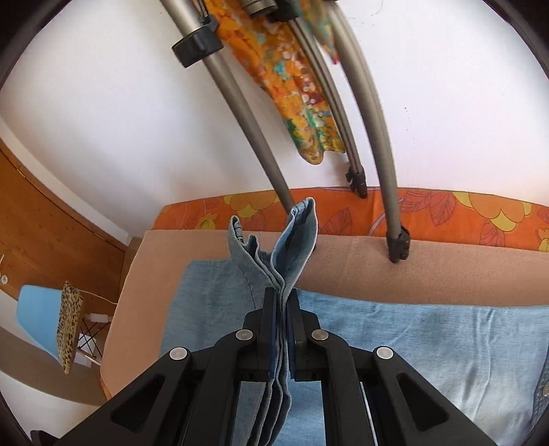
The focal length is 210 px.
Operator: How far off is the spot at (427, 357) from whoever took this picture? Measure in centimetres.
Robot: 13.3 cm
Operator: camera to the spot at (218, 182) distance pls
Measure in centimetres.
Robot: 38.2 cm
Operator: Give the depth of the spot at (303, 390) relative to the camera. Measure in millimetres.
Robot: 165 mm
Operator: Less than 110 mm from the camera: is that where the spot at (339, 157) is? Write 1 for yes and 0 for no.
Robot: 0
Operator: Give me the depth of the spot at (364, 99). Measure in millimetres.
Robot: 78 mm
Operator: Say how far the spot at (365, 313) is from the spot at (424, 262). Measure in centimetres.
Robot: 8.4 cm
